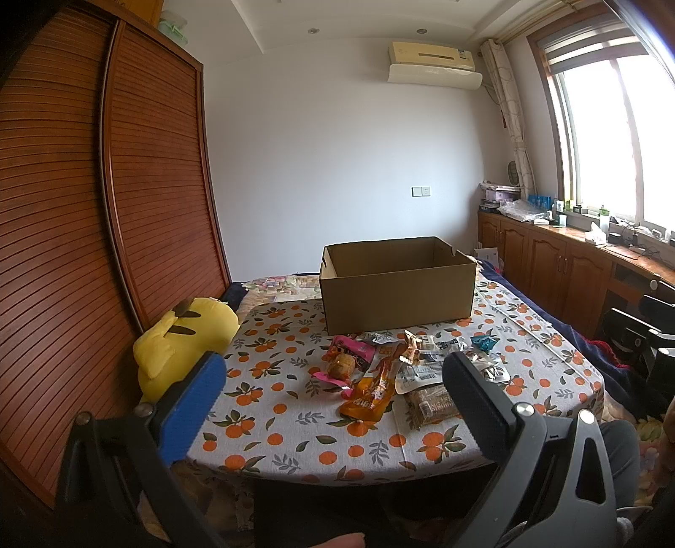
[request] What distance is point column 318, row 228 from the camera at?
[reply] Roughly 2.242 m.
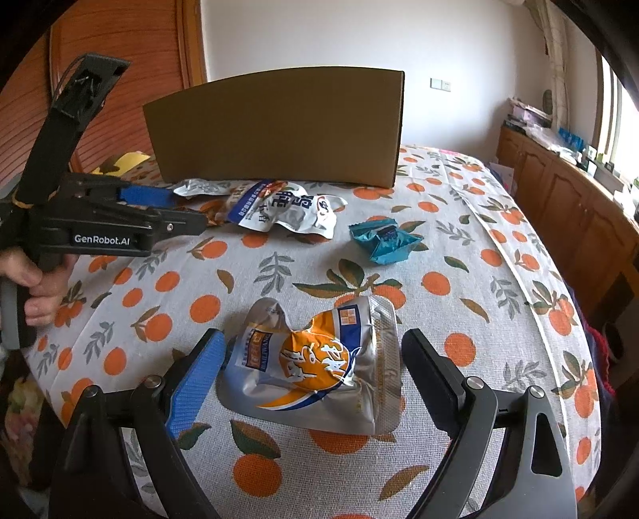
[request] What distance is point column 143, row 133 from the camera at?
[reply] Roughly 0.716 m.
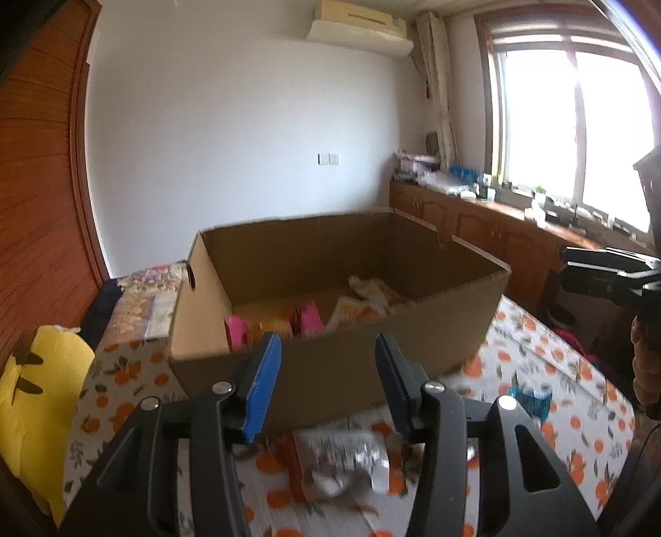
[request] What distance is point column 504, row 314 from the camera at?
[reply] Roughly 0.340 m.
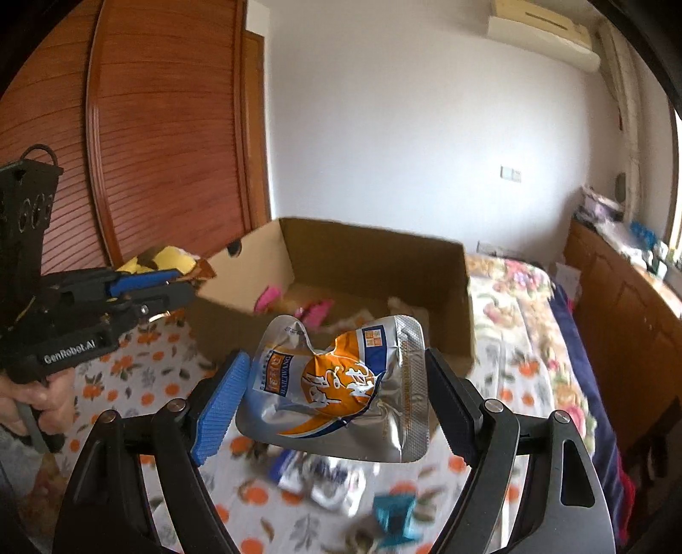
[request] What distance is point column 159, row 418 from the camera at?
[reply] Roughly 0.060 m.
